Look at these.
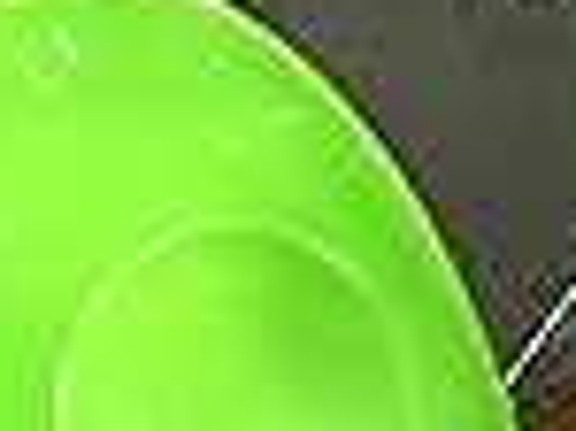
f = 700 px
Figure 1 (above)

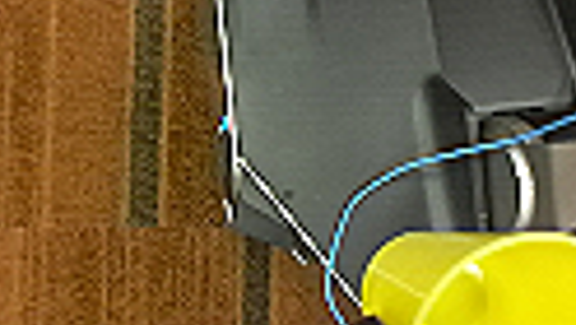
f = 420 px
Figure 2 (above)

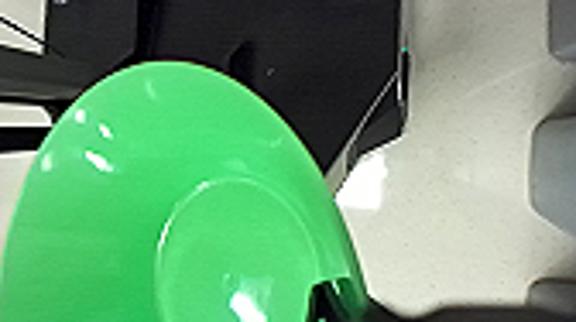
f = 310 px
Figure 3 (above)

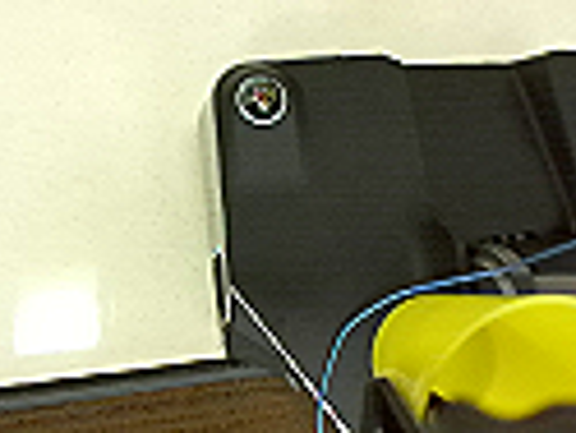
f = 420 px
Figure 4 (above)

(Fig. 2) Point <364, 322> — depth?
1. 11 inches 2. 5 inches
2. 5 inches
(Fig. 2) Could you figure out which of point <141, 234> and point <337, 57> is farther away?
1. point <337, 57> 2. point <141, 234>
2. point <141, 234>
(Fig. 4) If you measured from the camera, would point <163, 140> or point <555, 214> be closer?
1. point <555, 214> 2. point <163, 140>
1. point <555, 214>
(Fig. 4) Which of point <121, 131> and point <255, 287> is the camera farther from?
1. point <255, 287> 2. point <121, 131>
2. point <121, 131>
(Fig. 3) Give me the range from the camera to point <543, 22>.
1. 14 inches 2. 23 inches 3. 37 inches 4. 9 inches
2. 23 inches
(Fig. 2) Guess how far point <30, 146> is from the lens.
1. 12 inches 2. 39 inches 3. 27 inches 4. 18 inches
3. 27 inches
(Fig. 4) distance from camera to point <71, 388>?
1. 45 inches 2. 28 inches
2. 28 inches
